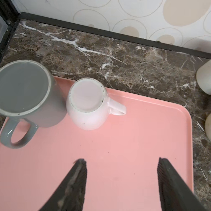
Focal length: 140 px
How far ahead along the tool axis is the pink tray at x=162, y=118 from the TCP? (Unit: cm) Roughly is fine. 20 centimetres
How far ahead along the tool axis is the grey mug at x=21, y=88 from the TCP? (Unit: cm) Roughly is fine. 11 centimetres
How far ahead along the tool axis is the pale pink mug at x=86, y=103 from the TCP? (Unit: cm) Roughly is fine. 11 centimetres
Shift needed to aim at the grey mug at x=21, y=88, excluding any forward motion? (Unit: cm) Roughly is fine. left: 13 centimetres / up: 0 centimetres
